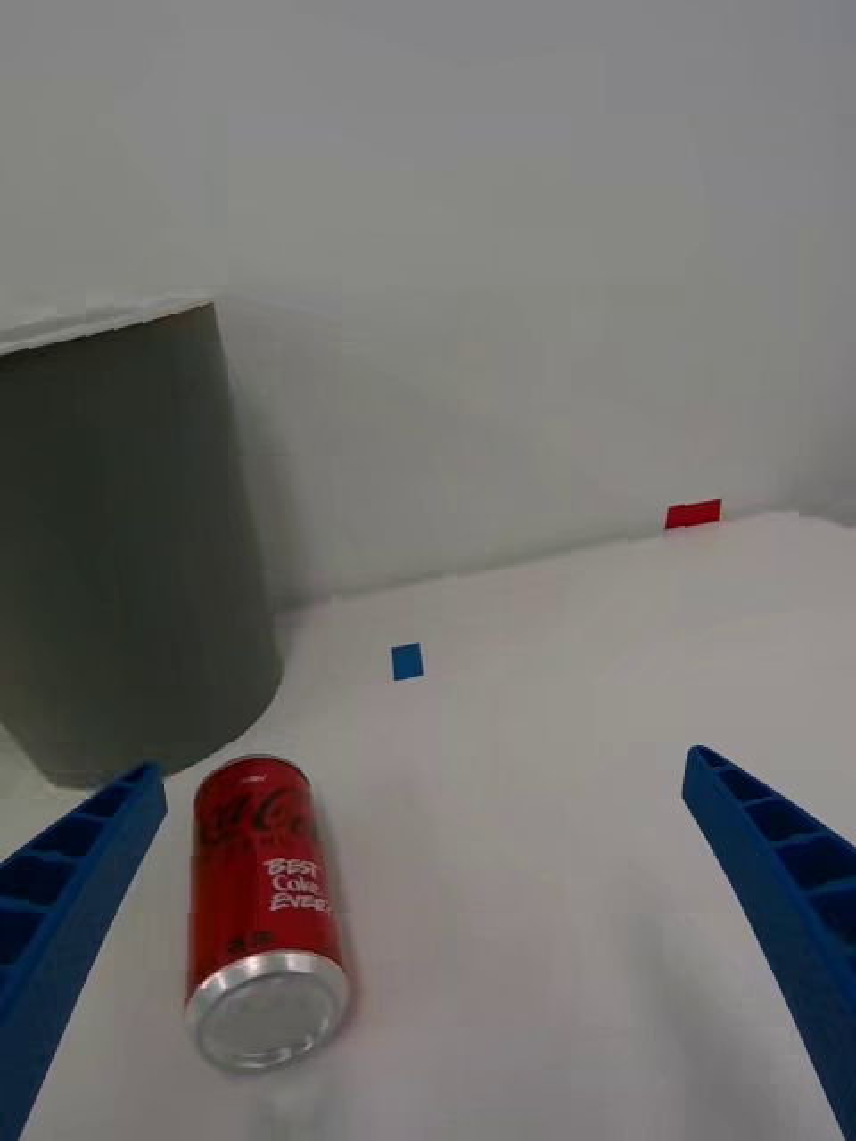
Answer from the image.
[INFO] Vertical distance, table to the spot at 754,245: 8 inches.
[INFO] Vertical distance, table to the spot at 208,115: 13 inches.
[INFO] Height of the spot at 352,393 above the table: 6 inches.
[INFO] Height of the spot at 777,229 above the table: 8 inches.
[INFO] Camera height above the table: 10 inches.
